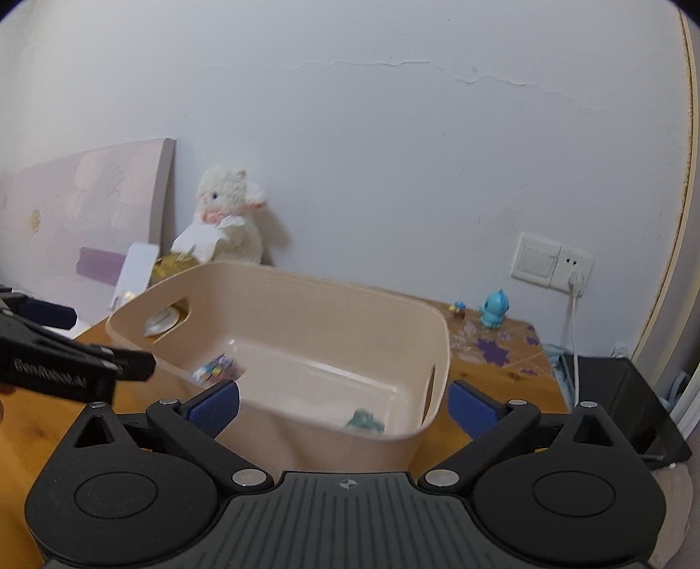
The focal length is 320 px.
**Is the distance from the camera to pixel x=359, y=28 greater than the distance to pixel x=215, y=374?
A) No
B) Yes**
B

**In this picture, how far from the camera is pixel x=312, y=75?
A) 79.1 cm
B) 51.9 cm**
B

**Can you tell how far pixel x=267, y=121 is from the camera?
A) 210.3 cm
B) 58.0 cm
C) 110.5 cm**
B

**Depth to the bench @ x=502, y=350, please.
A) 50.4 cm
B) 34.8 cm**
A

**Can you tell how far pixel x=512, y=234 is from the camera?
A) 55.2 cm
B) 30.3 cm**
A

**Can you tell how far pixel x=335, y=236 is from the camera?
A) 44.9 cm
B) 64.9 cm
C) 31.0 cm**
B

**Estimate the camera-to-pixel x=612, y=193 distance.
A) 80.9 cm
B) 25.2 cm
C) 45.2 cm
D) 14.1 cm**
C

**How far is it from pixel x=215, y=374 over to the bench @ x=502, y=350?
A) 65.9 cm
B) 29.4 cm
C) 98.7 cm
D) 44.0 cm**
D

